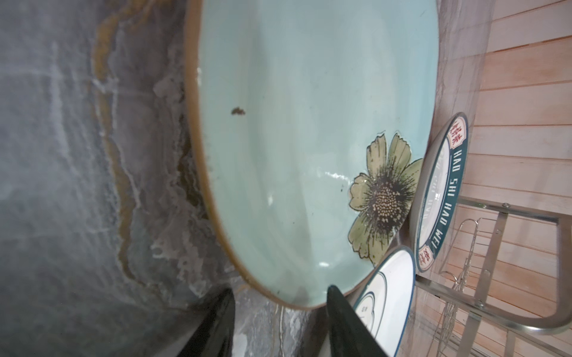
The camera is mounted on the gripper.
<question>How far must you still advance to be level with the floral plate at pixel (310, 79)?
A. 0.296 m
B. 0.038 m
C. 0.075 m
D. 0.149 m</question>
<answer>B</answer>
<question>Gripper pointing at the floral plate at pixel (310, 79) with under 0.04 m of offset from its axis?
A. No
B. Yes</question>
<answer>A</answer>
